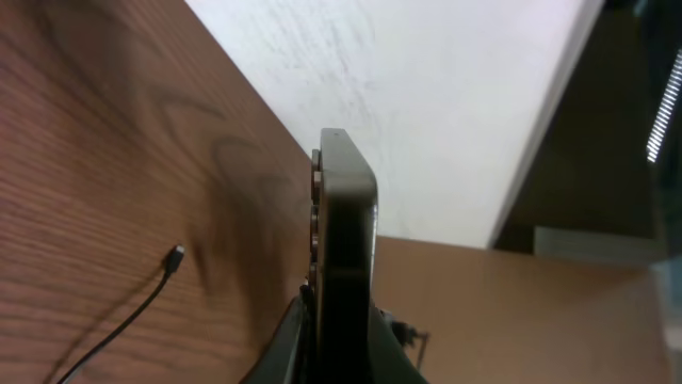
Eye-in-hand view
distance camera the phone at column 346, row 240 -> 3 inches
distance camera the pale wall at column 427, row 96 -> 16 inches
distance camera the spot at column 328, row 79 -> 16 inches
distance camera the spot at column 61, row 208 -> 10 inches
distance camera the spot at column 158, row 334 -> 14 inches
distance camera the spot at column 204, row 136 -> 15 inches
